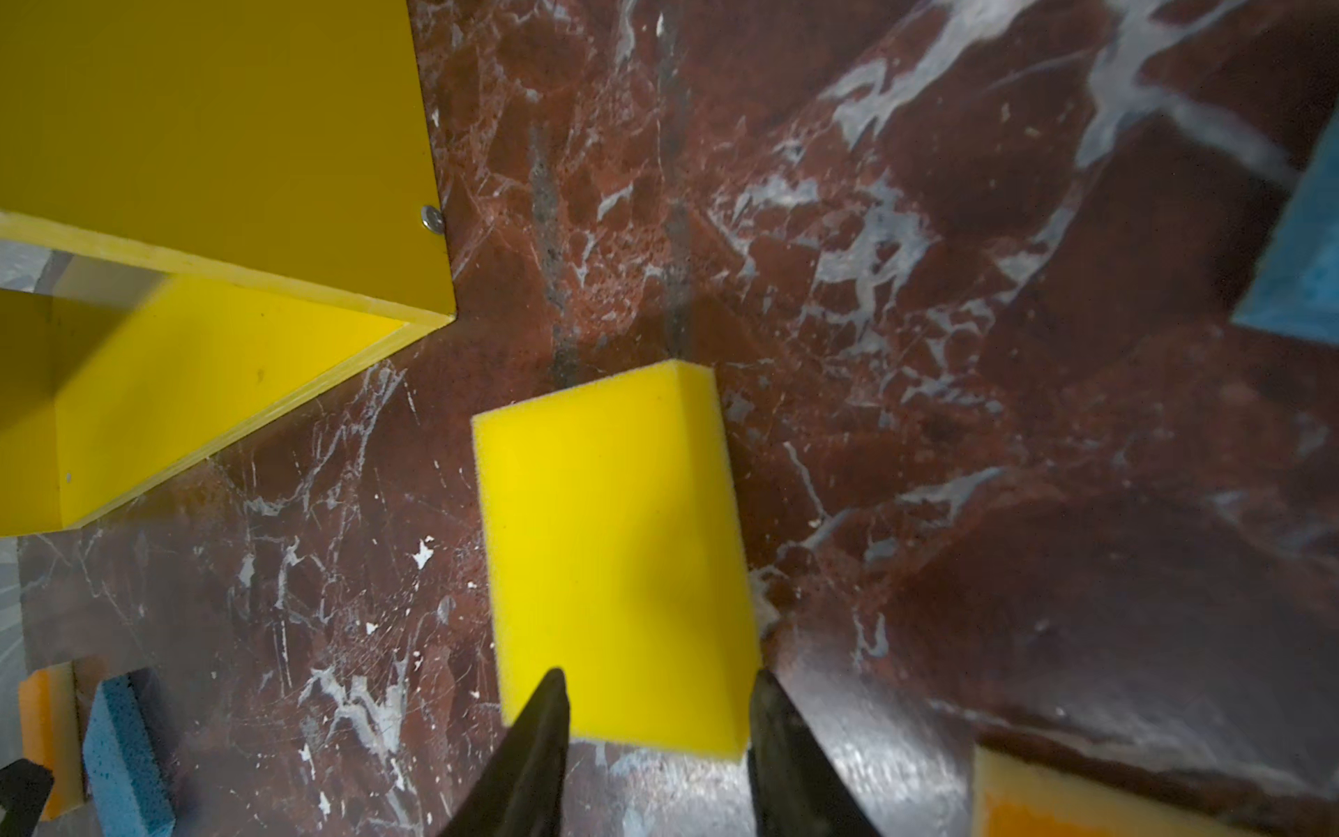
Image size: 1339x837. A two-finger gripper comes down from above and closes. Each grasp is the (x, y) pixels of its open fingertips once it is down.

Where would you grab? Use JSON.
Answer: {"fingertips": [[514, 385], [766, 478]]}

